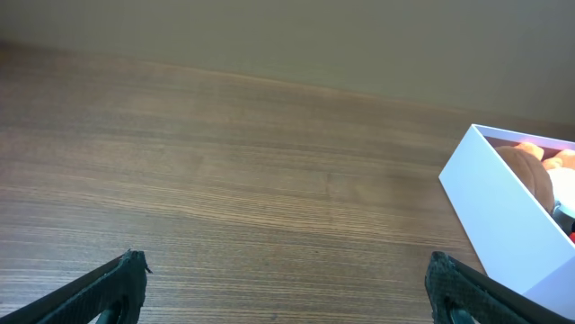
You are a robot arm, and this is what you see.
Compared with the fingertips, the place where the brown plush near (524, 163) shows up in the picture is higher.
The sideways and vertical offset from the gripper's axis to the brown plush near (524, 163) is 0.258 m right and 0.067 m down.
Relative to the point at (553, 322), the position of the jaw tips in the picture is higher.
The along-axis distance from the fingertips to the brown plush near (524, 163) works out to 0.213 m.
